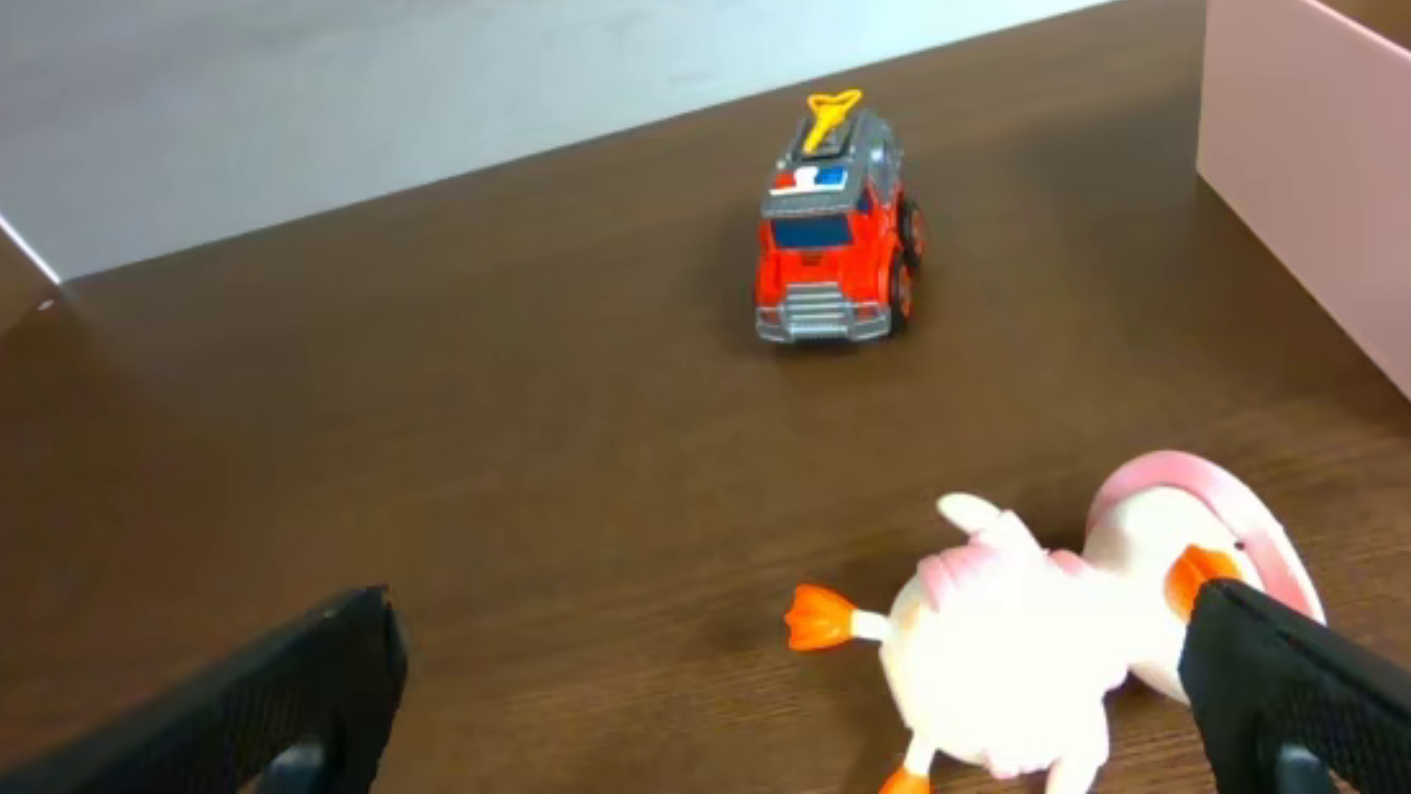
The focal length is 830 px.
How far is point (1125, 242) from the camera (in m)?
0.36
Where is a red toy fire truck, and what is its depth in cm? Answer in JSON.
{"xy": [843, 234], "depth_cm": 32.3}
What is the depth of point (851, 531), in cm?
28.0
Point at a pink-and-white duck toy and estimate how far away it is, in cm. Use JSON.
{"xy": [1020, 626], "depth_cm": 19.2}
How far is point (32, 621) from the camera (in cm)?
34.5
